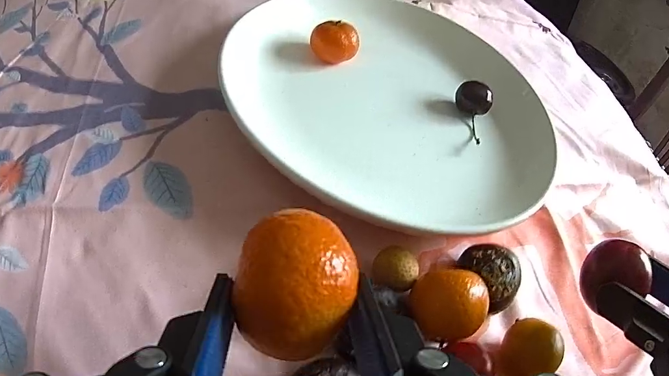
The tangerine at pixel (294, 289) is placed, relative to the small tan fruit at pixel (395, 268), to the left in this shot.
the depth move for the white plate at pixel (370, 133) to reach the tangerine, relative to the camera, is closer
In distance from the camera, the tangerine compared with the small tan fruit at pixel (395, 268) is closer.
The tangerine is the target; the vertical direction the white plate at pixel (370, 133) needs to travel in the image is down.
Toward the white plate at pixel (370, 133), the small tan fruit at pixel (395, 268) must move in the image in this vertical direction: up.
